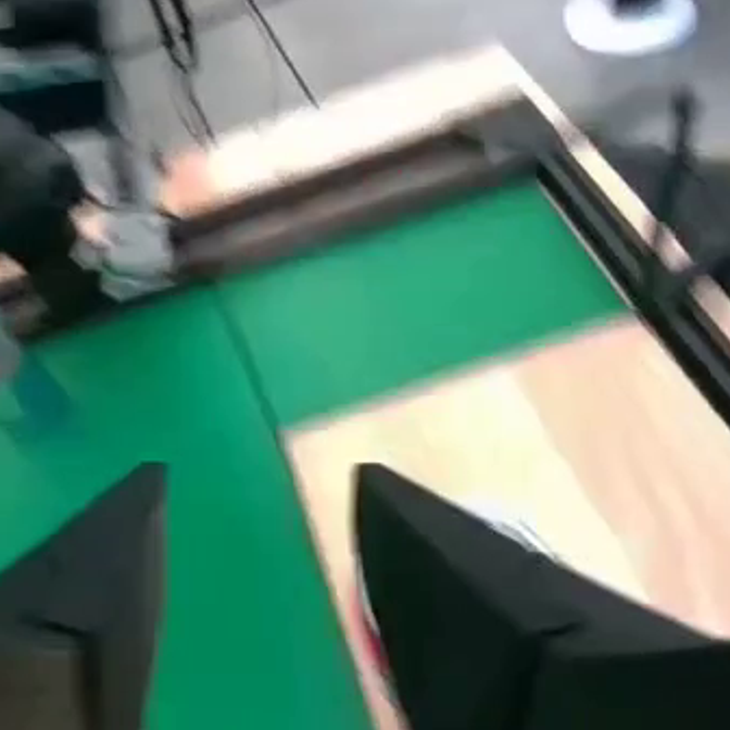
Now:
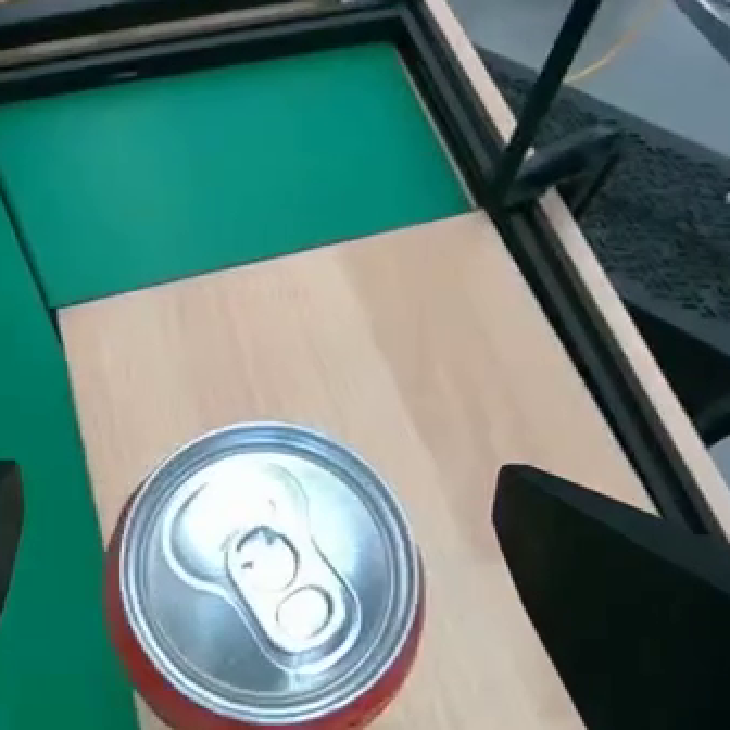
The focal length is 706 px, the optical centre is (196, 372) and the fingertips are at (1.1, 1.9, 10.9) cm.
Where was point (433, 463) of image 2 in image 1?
[621, 547]
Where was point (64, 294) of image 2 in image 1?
[285, 419]
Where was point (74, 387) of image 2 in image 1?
[300, 497]
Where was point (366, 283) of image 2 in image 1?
[539, 395]
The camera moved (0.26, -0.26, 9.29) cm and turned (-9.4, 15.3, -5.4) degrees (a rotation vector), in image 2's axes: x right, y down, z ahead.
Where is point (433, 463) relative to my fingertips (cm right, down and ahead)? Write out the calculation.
Match in image 1: (621, 547)
Lens distortion: small
Without the rotation = (621, 547) rotated by (9.4, -15.3, 5.4) degrees = (377, 441)
Parallax in x = 377 - 433 = -56 px
Pixels from centre = 377 - 196 = 181 px
Depth = (focal length * move right - pixels from centre * move ahead) / parallax = (706 * 0.26 - 181 * 9.29) / (-56) = (183.56 - 1681.49) / (-56) = -1497.93 / (-56) = 26.7 cm
Right of the camera = (x - centre x) * depth / focal length = (433 - 196) * 26.7 / 706 = 9.0 cm
Down from the camera = (y - centre y) * depth / focal length = (463 - 372) * 26.7 / 706 = 3.4 cm
From the fingertips = (right, down, depth) - fingertips = (9.0, 3.4, 26.7) - (1.1, 1.9, 10.9) = (7.9, 1.5, 15.8) cm
Would closing now pinch that exact spot? no
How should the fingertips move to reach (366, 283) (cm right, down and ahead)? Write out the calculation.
Match in image 1: (539, 395)
Lens distortion: small
Without the rotation = (539, 395) rotated by (9.4, -15.3, 5.4) degrees = (331, 302)
Parallax in x = 331 - 366 = -35 px
Pixels from centre = 331 - 196 = 135 px
Depth = (focal length * move right - pixels from centre * move ahead) / parallax = (706 * 0.26 - 135 * 9.29) / (-35) = (183.56 - 1254.15) / (-35) = -1070.59 / (-35) = 30.6 cm
Right of the camera = (x - centre x) * depth / focal length = (366 - 196) * 30.6 / 706 = 7.4 cm
Down from the camera = (y - centre y) * depth / focal length = (283 - 372) * 30.6 / 706 = -3.9 cm
From the fingertips = (right, down, depth) - fingertips = (7.4, -3.9, 30.6) - (1.1, 1.9, 10.9) = (6.3, -5.8, 19.7) cm
Would closing now pinch that exact spot? no
